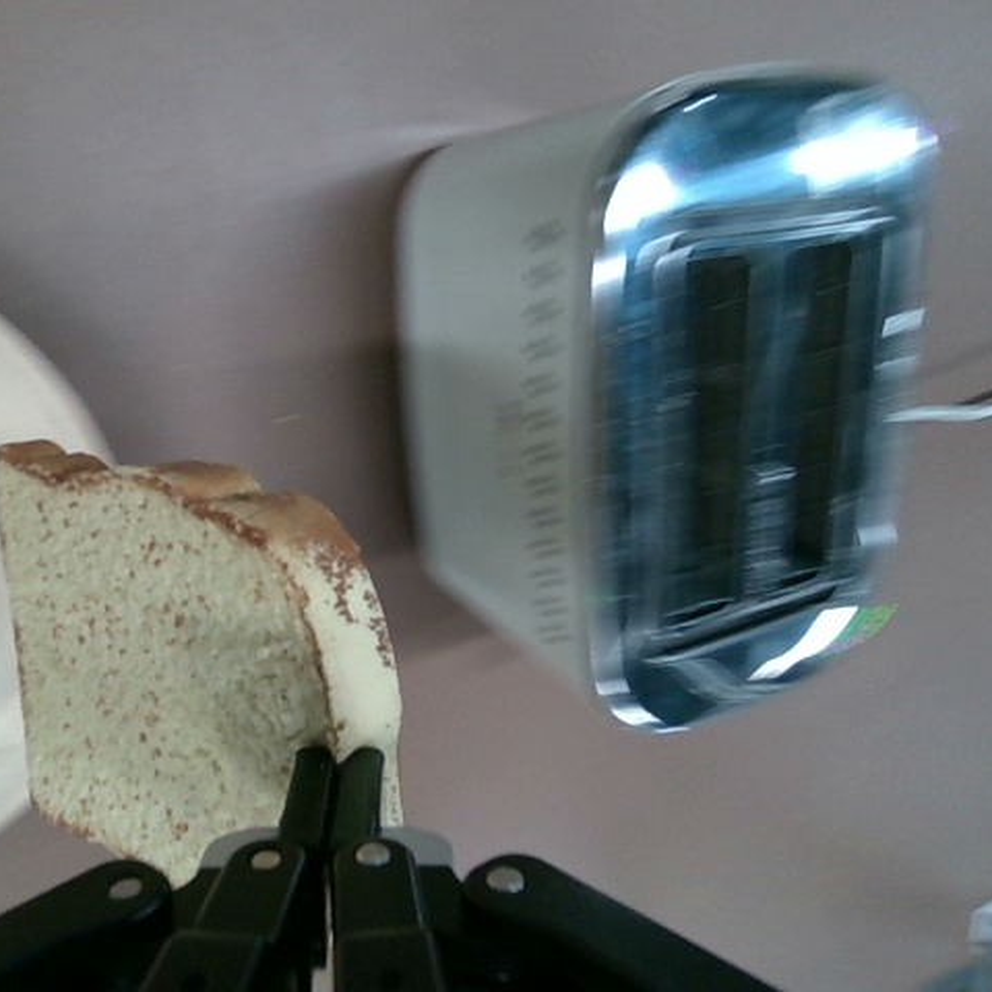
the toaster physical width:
9 inches
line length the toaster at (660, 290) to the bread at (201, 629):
7 inches
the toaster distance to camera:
10 inches
